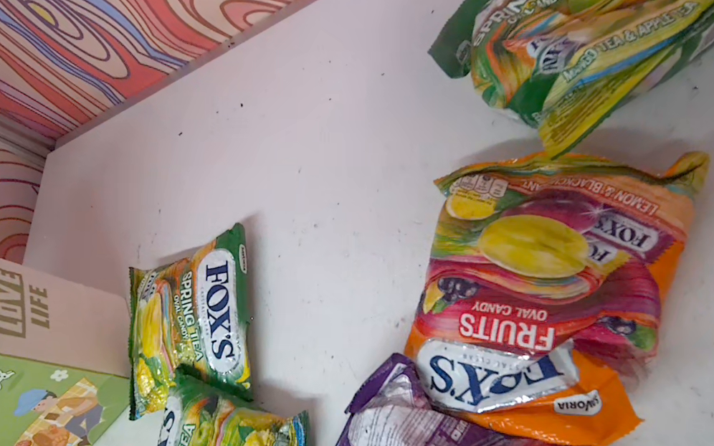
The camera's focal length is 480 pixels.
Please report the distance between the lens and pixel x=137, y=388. 39.5 centimetres.
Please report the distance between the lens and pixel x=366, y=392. 27.5 centimetres.
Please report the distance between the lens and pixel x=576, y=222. 25.9 centimetres.
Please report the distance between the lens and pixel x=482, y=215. 28.8 centimetres.
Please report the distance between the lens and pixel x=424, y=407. 25.6 centimetres.
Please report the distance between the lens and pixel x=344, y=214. 37.7 centimetres.
